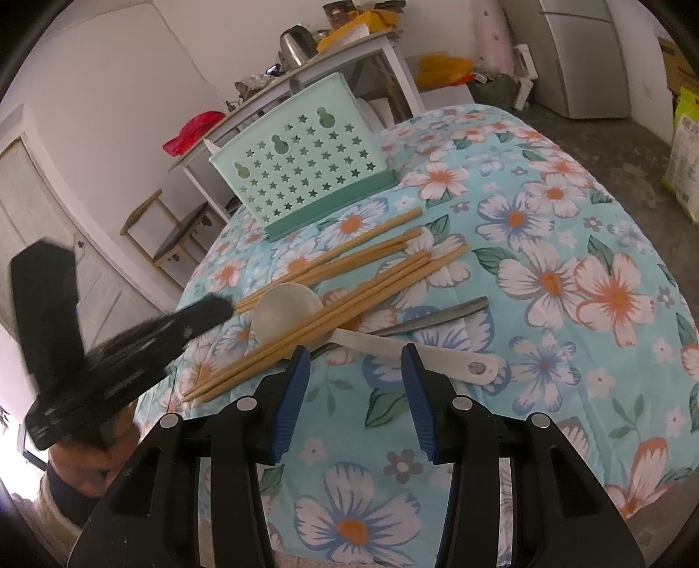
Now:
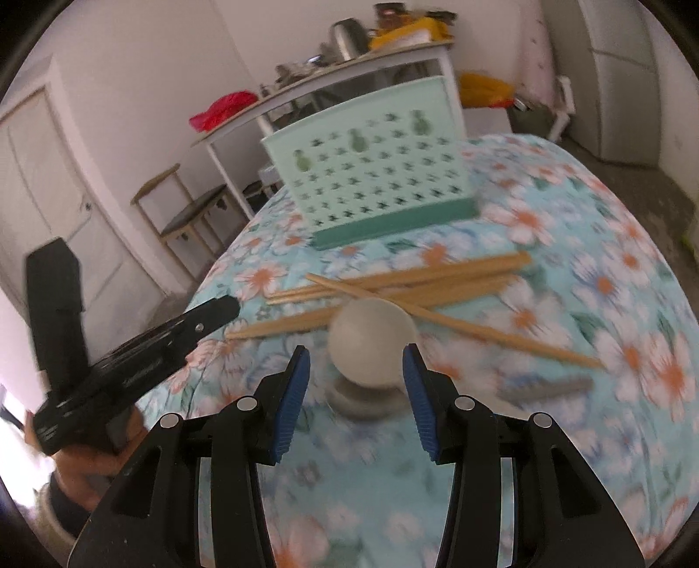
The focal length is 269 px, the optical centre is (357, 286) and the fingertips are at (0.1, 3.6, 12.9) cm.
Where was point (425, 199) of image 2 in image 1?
[347, 180]
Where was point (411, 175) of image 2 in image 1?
[330, 163]
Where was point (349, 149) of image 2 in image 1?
[275, 152]
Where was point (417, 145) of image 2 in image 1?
[329, 136]
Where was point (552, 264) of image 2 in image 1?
[458, 210]
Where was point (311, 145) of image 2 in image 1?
[246, 155]
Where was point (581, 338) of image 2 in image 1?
[482, 270]
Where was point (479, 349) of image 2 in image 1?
[380, 295]
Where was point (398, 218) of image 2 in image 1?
[328, 201]
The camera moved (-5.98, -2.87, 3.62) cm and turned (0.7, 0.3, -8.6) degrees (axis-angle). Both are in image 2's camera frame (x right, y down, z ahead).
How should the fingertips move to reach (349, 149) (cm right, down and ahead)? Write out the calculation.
Same point in image 1: (275, 152)
Lens distortion: too large to triangulate
Depth ≈ 22.0 cm
Right of the camera ≈ -0.7 cm
Down from the camera ≈ -12.4 cm
Offset = (right, down, depth) - fingertips = (-0.7, -12.4, 22.0) - (0.1, 3.6, 12.9) = (-0.8, -16.0, 9.1) cm
Would the fingertips close on that exact spot? no
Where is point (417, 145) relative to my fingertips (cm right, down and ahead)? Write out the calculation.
Same point in image 1: (329, 136)
Lens distortion: too large to triangulate
Depth ≈ 20.6 cm
Right of the camera ≈ 5.2 cm
Down from the camera ≈ -12.3 cm
Offset = (right, down, depth) - fingertips = (5.2, -12.3, 20.6) - (0.1, 3.6, 12.9) = (5.1, -15.9, 7.7) cm
Would the fingertips close on that exact spot? no
